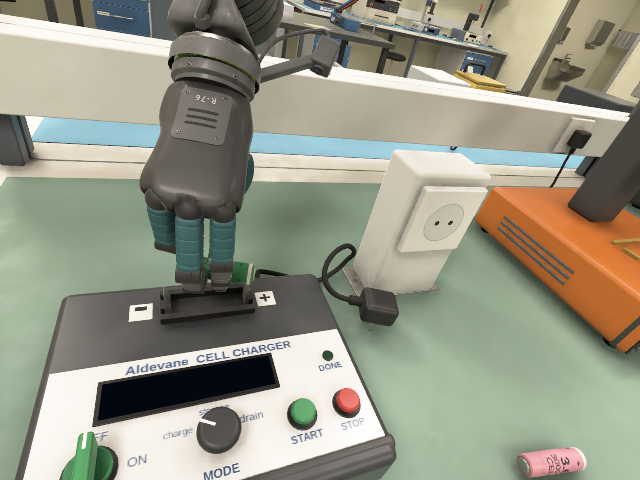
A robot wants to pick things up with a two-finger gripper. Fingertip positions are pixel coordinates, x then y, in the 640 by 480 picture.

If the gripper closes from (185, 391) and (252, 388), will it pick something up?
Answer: No

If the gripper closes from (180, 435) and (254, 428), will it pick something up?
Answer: Yes

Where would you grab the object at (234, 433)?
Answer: [[177, 442], [255, 436]]

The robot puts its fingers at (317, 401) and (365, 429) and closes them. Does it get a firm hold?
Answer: No

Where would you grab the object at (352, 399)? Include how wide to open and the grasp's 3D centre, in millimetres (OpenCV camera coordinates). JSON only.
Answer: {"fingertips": [[323, 390], [370, 417]], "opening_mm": 40, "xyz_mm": [21, 128, 274]}

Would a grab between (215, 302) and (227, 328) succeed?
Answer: Yes

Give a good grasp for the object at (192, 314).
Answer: [[208, 303], [211, 328]]

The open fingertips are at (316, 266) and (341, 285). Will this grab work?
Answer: Yes

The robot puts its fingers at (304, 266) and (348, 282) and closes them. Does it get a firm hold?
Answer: Yes

